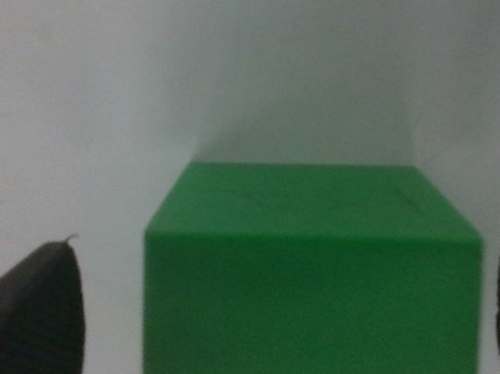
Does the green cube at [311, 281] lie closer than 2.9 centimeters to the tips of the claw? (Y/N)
Y
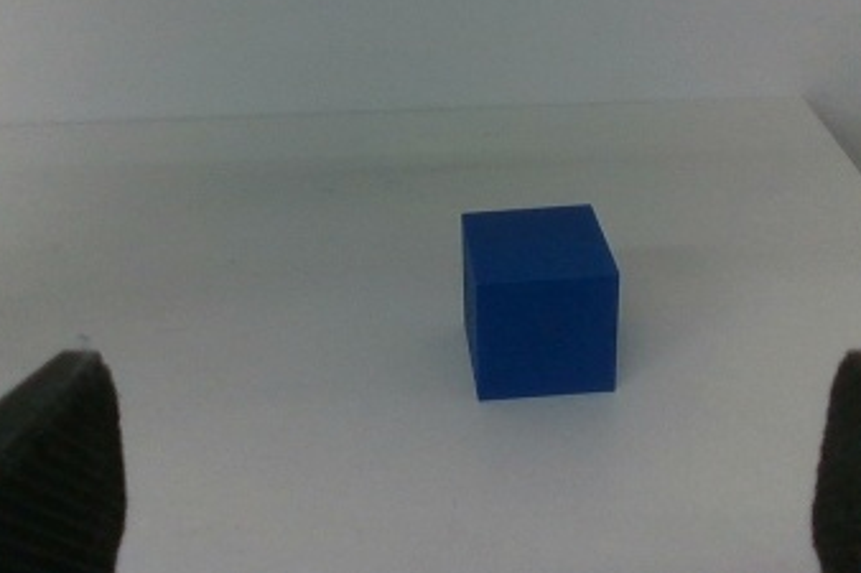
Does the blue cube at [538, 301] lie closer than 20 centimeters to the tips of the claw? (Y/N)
N
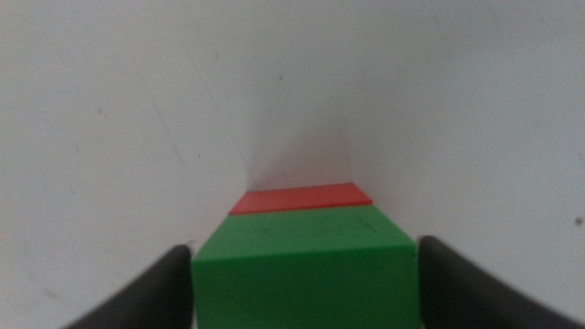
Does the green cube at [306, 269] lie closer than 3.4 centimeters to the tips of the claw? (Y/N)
Y
